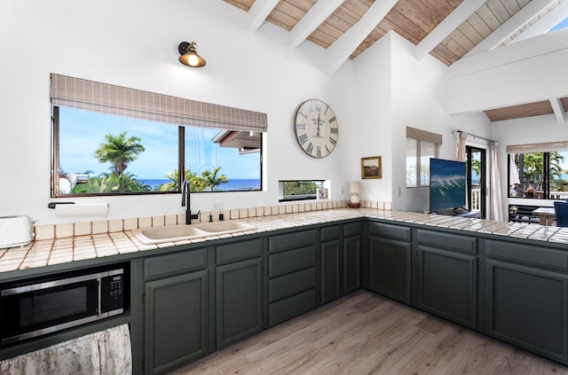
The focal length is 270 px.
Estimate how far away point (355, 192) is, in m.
3.693
